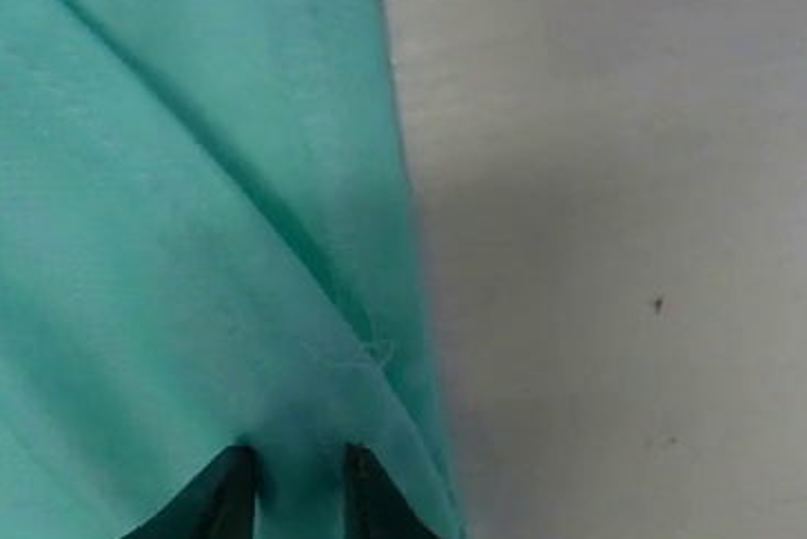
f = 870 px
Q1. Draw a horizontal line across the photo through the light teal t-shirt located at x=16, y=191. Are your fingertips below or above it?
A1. In the photo, the fingertips are below the light teal t-shirt located at x=16, y=191.

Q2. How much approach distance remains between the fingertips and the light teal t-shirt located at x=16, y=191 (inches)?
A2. About 1.0 in.

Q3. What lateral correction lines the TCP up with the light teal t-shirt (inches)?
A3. Approximately 1.7 in to the left.

